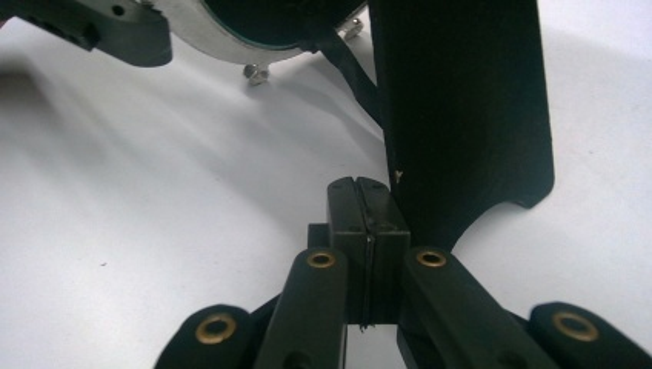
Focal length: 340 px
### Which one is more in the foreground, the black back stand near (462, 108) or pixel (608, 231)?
The black back stand near (462, 108) is closer.

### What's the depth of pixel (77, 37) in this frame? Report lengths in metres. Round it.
It's 0.10 metres away.

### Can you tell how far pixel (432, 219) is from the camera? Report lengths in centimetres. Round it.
Roughly 9 centimetres.

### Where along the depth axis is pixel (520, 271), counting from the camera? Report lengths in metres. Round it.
Estimated at 0.11 metres.

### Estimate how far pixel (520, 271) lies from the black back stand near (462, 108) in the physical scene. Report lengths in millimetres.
approx 59 millimetres

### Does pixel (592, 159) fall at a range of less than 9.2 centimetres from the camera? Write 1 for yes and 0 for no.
0

